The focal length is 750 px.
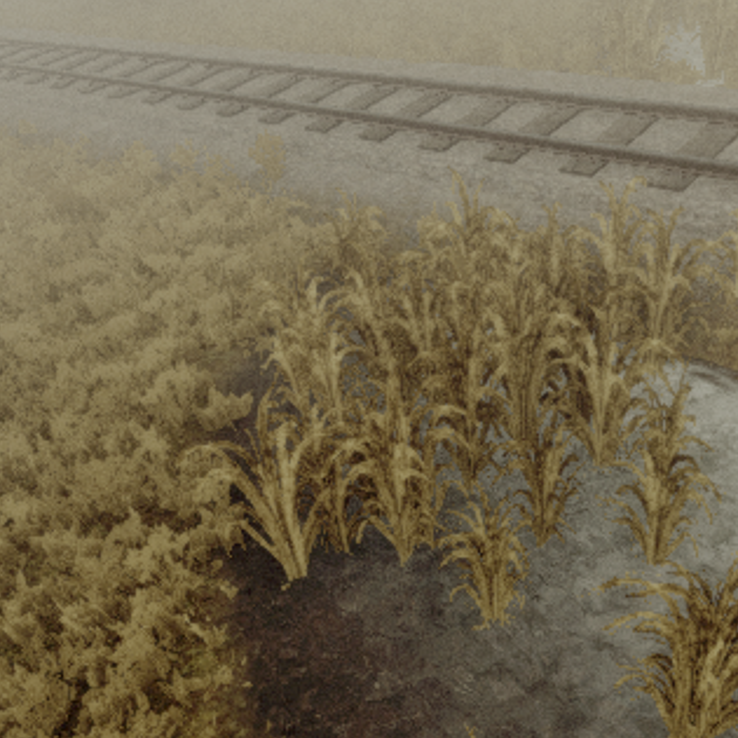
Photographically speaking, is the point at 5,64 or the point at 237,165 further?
the point at 5,64

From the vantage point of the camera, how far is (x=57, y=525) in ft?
23.5

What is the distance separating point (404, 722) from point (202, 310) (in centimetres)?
609

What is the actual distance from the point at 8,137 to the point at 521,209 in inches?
446

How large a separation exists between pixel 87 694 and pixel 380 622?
2.38 m

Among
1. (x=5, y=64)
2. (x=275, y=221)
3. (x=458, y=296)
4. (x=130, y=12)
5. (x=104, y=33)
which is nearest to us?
(x=458, y=296)

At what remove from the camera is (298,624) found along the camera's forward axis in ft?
20.2

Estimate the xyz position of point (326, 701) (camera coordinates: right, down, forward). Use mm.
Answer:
(-324, 2575, 5541)

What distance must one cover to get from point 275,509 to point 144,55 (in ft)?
52.8

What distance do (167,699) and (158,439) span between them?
305cm

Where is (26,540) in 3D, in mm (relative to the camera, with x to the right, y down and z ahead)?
(-3374, 1714, 7288)

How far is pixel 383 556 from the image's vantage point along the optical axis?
21.7 ft

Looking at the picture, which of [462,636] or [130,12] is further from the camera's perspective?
[130,12]

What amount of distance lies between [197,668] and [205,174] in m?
9.34

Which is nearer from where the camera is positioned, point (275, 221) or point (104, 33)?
point (275, 221)

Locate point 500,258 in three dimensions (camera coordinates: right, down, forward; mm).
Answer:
(1387, -1120, 8061)

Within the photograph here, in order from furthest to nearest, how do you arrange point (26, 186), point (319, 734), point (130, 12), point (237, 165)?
point (130, 12) → point (26, 186) → point (237, 165) → point (319, 734)

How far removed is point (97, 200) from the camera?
13546mm

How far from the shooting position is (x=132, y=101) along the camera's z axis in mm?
16458

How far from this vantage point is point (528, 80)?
13903mm

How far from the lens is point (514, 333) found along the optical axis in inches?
259

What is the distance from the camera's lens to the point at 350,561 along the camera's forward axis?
6.61m

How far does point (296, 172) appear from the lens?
1243 centimetres
